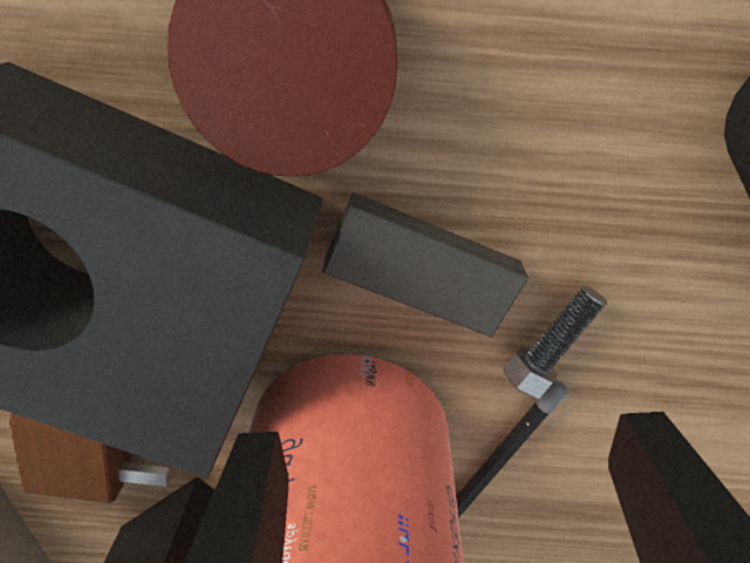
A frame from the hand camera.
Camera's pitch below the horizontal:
62°
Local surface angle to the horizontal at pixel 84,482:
0°
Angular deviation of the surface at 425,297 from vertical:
90°
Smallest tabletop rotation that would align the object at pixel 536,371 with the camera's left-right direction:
61°
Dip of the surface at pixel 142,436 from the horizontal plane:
0°
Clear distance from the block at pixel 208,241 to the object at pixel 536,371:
3.1 inches
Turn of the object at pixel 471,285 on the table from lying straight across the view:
23°
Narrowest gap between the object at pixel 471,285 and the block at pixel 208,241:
0.3 inches
